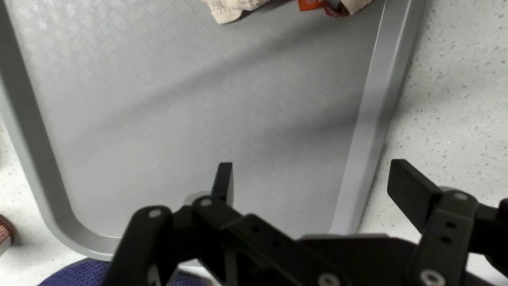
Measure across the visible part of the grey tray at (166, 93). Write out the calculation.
Real size: about 30.3 cm
Edge pixels: (8, 129), (386, 129)
Size in the image = 386 - 8 = 378 px
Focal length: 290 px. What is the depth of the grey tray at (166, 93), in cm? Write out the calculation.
Depth = focal length * real size / size in the image = 290 * 30.3 / 378 = 23.2 cm
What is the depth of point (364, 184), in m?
0.253
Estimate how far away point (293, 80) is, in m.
0.225
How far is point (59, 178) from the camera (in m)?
0.275
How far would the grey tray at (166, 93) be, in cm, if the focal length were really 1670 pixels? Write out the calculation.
Depth = focal length * real size / size in the image = 1670 * 30.3 / 378 = 133.9 cm
